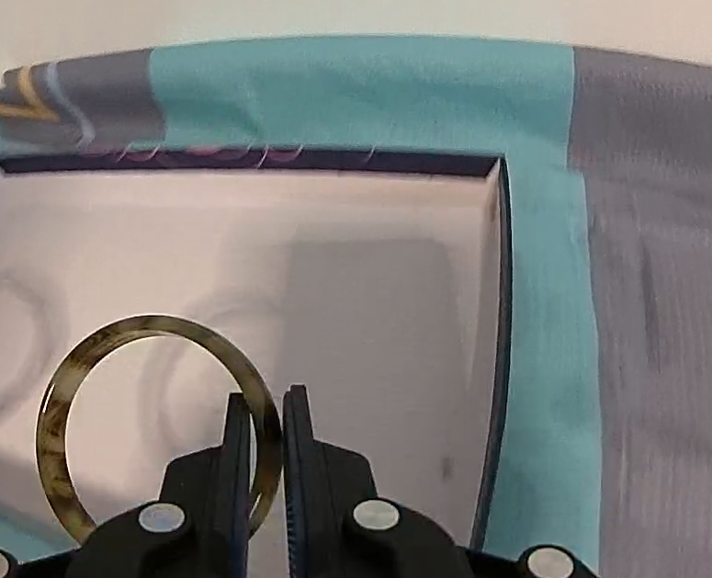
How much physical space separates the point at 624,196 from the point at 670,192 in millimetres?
45

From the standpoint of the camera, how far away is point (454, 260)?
23.6 cm

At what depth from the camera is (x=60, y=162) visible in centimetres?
28.1

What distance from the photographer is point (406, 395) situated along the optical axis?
196 mm

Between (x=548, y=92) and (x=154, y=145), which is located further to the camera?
(x=154, y=145)

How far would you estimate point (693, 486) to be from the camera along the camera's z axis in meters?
0.16

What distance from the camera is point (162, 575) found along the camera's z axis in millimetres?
68

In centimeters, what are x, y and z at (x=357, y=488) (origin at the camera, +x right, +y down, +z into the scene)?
(0.1, 3.4, 9.2)

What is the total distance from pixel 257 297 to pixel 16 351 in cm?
11.7

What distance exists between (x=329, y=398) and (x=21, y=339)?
0.15 metres

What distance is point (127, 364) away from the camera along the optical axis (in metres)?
0.21

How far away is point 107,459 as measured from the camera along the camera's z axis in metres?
0.19

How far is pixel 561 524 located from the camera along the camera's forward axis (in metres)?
0.16

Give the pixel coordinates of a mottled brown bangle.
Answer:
(158, 425)

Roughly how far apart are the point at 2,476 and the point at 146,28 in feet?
0.93

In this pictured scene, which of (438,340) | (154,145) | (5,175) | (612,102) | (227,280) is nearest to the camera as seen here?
(438,340)

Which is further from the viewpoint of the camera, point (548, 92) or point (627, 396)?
point (548, 92)

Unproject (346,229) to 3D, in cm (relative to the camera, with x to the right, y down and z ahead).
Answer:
(-0.4, -2.7, 25.3)
